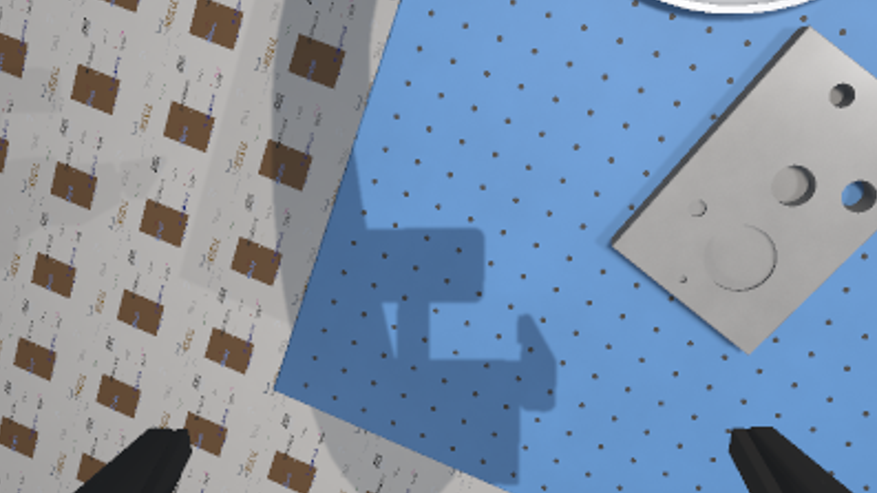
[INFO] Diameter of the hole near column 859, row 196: 2 cm
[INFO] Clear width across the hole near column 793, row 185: 2 cm
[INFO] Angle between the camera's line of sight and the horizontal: 72°
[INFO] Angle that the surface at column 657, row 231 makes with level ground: 0°
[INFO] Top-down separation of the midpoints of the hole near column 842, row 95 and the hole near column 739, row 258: 10 cm
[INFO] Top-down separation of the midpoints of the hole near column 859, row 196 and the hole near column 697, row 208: 9 cm
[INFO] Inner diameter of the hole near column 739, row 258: 4 cm
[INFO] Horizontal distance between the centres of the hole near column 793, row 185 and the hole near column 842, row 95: 5 cm
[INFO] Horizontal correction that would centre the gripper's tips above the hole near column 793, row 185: 14 cm
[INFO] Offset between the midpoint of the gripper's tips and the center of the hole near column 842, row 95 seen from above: 17 cm
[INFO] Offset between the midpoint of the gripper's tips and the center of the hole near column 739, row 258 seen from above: 13 cm
